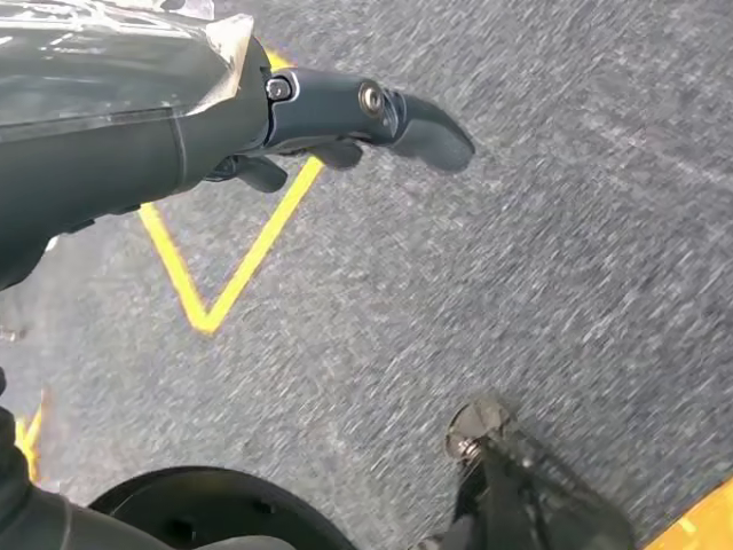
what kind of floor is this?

grey carpet

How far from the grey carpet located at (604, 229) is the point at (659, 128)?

About 4.6 inches apart.

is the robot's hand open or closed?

it looks mostly open, with at least one finger stretched out.

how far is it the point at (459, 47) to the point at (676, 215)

About 14.2 inches, straight-line.

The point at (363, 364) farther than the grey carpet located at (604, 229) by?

It's 6.0 inches deeper.

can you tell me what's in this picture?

a dark robotic hand with clear plastic or tape on it is held over a grey carpet marked with yellow lines, with some black objects along the bottom edge.

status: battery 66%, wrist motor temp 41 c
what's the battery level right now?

the battery is at 66%.

